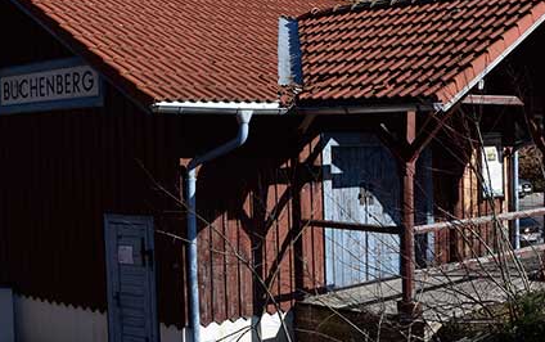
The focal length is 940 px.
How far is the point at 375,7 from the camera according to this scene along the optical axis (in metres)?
11.4

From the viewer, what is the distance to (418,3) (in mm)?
10945

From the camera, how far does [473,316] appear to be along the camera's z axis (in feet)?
28.5

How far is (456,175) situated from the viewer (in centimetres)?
1247

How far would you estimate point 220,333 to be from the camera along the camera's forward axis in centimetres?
987

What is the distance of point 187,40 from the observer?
1083cm

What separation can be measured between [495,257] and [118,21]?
507cm

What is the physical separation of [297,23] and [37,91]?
3489 millimetres

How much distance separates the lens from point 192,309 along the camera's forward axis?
9550mm

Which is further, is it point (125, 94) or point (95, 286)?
point (95, 286)

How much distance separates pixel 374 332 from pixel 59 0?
5.08 meters

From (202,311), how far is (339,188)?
94.2 inches

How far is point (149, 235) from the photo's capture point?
33.0 ft

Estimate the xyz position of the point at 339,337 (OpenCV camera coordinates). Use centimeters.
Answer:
(71, 176, 992)

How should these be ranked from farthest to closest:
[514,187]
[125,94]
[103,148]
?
[514,187] > [103,148] > [125,94]

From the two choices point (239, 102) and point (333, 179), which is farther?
point (333, 179)

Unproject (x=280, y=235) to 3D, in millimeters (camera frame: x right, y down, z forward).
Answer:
(93, 719, 10430)

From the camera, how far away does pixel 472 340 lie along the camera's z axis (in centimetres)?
802

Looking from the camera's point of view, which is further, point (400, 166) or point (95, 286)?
point (95, 286)

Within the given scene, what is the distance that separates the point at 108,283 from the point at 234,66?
2.83 metres

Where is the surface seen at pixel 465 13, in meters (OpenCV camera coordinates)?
(2.06, -1.68, 10.09)

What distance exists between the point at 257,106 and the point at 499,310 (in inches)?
121

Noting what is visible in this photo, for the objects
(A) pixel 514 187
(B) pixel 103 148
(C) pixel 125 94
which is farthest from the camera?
(A) pixel 514 187
